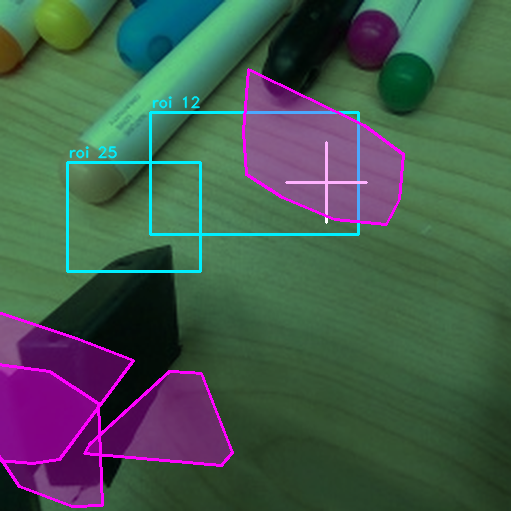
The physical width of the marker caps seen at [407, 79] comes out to 13 mm.
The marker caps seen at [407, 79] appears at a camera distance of 124 mm.
